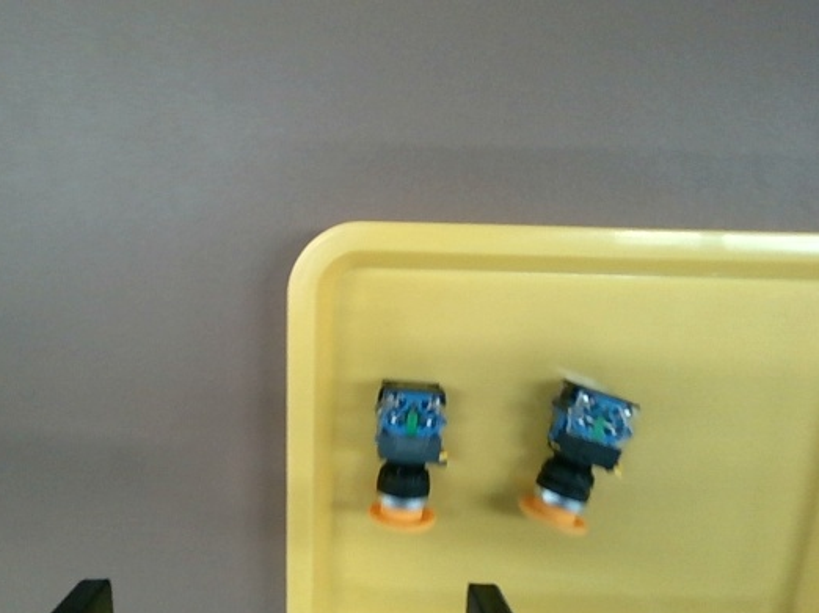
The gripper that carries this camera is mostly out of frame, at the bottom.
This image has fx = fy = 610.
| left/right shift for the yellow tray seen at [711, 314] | Right by 21.9 centimeters |
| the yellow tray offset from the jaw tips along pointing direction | 17.5 centimeters |
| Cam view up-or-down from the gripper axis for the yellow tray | Up |
